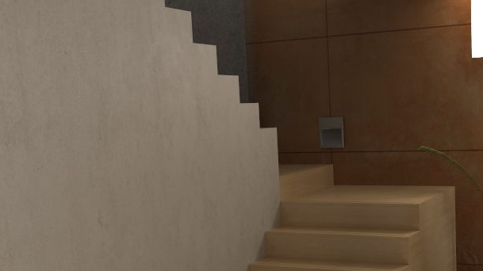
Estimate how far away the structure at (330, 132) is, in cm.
602.9
